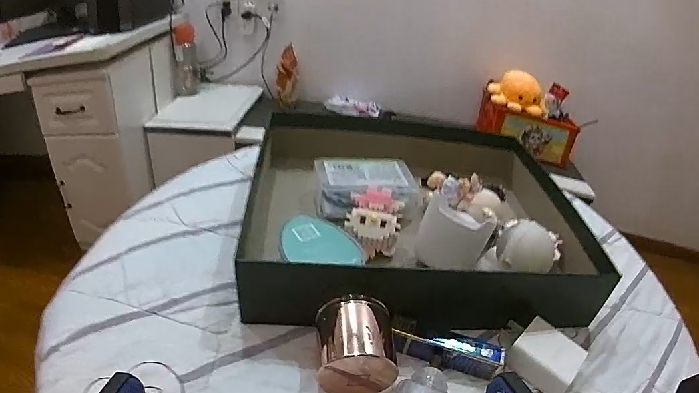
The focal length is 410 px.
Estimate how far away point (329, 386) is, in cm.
22.4
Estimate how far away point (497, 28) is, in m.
1.159
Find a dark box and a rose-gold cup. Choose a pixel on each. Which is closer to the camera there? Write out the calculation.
Dark box: at (279, 292), depth ~ 24.8 cm
Rose-gold cup: at (353, 325), depth ~ 22.3 cm
Comparison: 22.3 < 24.8
Closer: rose-gold cup
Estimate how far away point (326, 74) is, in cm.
136.8
